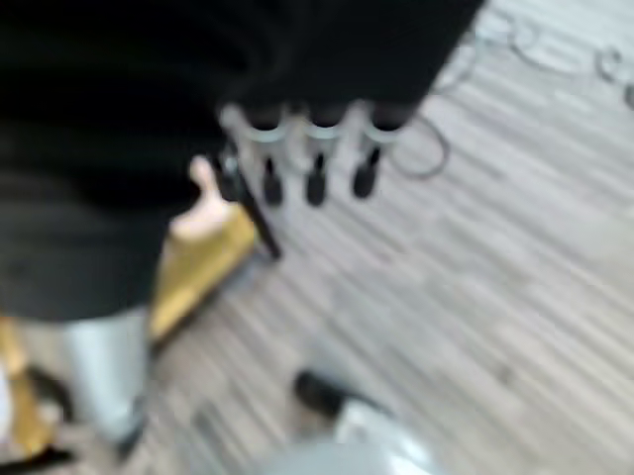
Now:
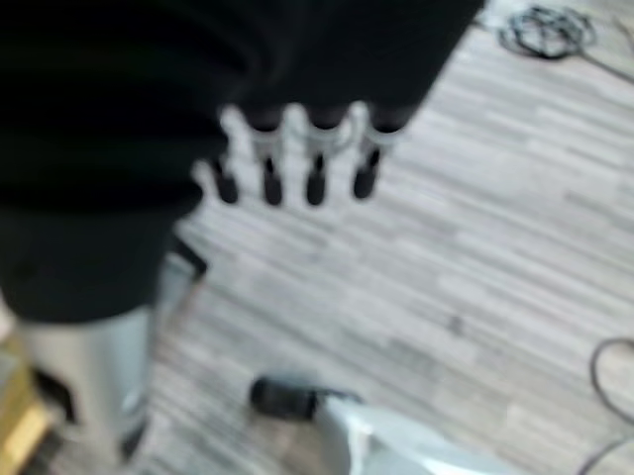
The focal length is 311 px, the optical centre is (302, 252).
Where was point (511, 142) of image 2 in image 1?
[612, 205]
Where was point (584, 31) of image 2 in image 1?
out of view
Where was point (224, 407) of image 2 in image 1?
[271, 380]
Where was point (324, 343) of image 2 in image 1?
[370, 354]
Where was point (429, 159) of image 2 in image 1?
[518, 204]
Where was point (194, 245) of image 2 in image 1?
[274, 236]
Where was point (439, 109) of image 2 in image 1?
[541, 156]
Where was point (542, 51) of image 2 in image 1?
out of view
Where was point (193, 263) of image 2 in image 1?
[271, 251]
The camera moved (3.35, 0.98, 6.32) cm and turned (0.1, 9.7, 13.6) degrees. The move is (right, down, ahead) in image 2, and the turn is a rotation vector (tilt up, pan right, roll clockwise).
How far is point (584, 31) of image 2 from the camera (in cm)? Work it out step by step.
In image 1: out of view, so can't triangulate
Estimated depth ≈ 89.7 cm
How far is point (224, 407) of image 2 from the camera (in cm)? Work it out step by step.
In image 1: (271, 380)
Lens distortion: small
With the camera's turn undone = (271, 380) rotated by (-0.1, -9.7, -13.6) degrees = (249, 394)
Parallax in x = 249 - 224 = 25 px
Pixels from centre = 249 - 302 = -53 px
Depth = (focal length × move right - pixels from centre × move ahead) / parallax = (311 × 3.35 - (-53) × 6.32) / 25 = (1041.85 - (-334.96)) / 25 = 1376.81 / 25 = 55.1 cm
